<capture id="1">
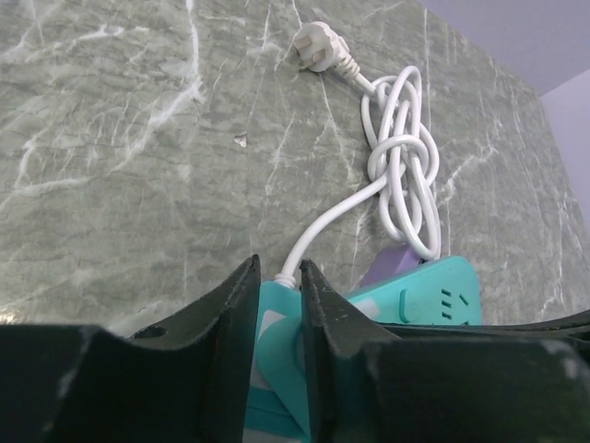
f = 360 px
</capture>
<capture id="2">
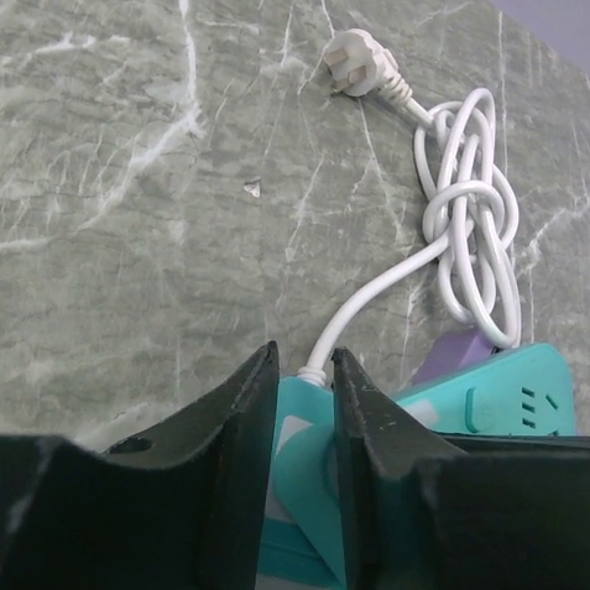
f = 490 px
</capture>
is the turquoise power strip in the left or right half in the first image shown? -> Right
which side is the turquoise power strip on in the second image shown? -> Right
